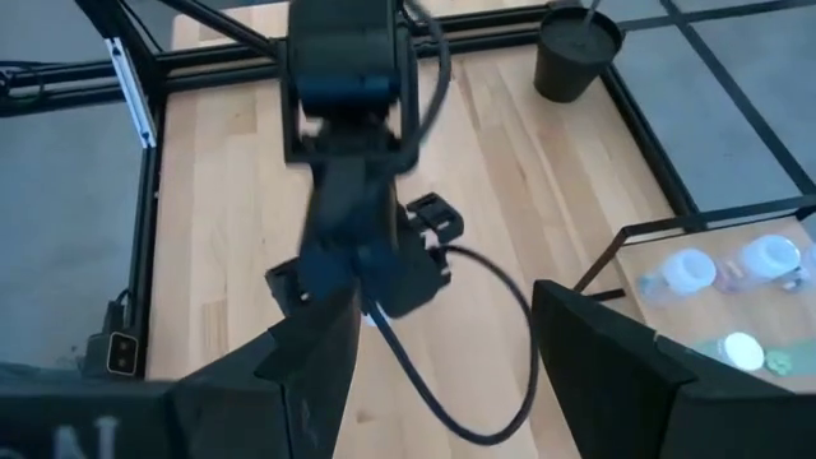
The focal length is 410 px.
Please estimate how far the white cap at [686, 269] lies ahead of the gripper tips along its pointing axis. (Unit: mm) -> 195 mm forward.
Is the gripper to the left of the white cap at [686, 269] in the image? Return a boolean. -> true
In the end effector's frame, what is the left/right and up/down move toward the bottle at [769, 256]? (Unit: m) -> To center the bottle at [769, 256] on the tool axis, the gripper moves 0.282 m to the right and 0.083 m down.
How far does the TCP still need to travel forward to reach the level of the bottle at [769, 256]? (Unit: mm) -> Still 204 mm.
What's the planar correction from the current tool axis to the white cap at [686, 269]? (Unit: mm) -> You'd move 211 mm to the right and 90 mm down.
